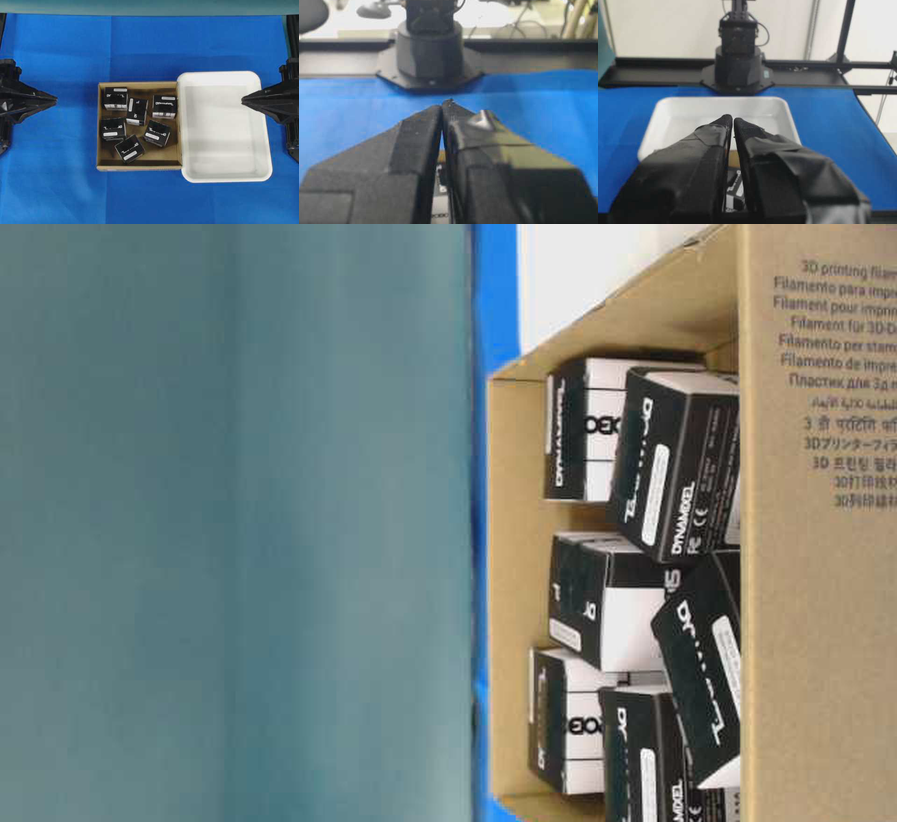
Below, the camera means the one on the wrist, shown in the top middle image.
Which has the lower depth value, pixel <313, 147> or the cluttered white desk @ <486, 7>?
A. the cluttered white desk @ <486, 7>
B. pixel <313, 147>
B
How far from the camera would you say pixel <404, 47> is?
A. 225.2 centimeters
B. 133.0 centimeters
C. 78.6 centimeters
C
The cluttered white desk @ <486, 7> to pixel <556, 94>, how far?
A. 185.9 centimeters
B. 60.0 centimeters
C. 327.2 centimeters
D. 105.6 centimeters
D
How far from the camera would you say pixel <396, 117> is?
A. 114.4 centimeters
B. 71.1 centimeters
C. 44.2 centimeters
B
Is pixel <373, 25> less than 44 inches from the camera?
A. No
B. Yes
A
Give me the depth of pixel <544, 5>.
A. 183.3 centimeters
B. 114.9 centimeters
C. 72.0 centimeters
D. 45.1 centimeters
A
